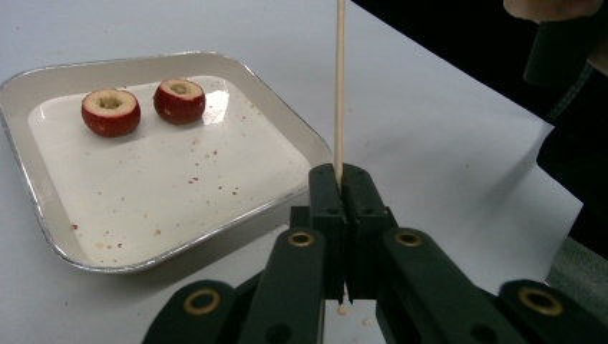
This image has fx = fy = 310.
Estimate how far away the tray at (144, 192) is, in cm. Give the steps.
Real size ≈ 15.1 cm
Edges: (29, 191), (279, 98)
Size in pixels = sqrt((279 - 29)^2 + (191 - 98)^2) = 267 px
Depth = focal length * real size / size in pixels = 310 * 15.1 / 267 = 17.5 cm
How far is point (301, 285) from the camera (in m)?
0.056
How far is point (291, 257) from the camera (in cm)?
6.4
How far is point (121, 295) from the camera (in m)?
0.129
